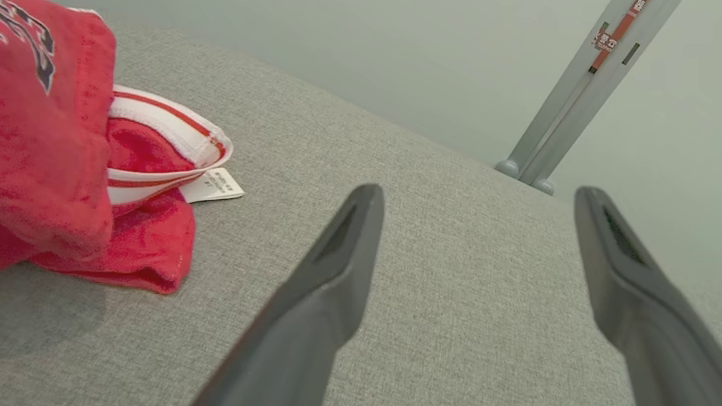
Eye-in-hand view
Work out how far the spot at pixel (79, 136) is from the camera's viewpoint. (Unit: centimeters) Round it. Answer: 20 centimeters or so.
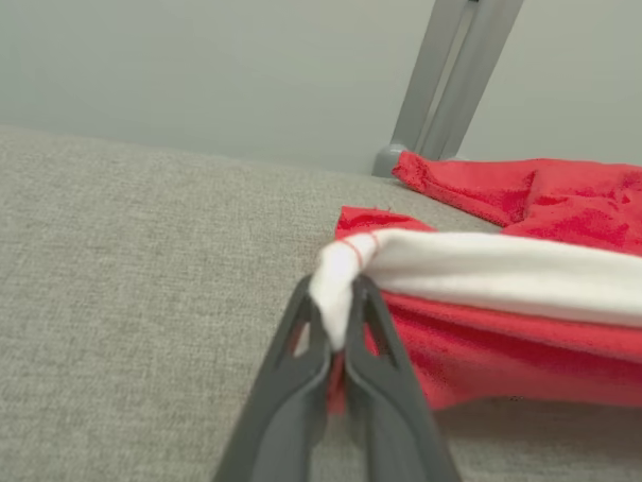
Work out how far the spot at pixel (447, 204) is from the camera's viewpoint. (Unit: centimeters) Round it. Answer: 27 centimeters or so.
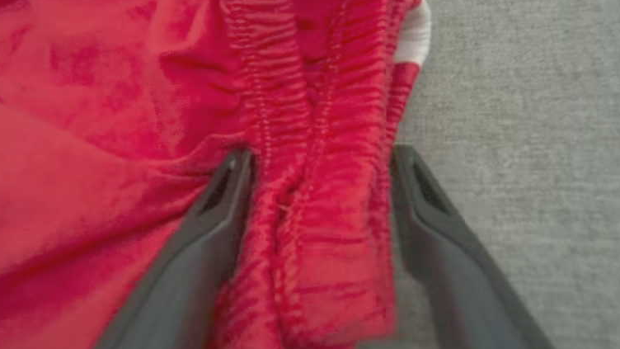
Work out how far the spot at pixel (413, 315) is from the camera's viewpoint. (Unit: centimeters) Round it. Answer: 8 centimeters or so.
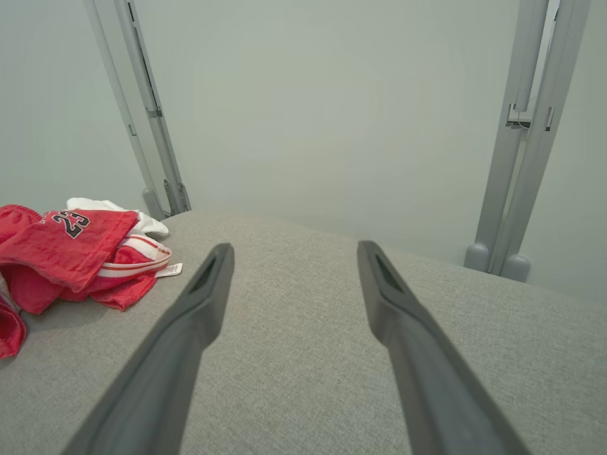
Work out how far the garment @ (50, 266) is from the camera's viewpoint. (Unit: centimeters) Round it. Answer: 30 centimeters or so.
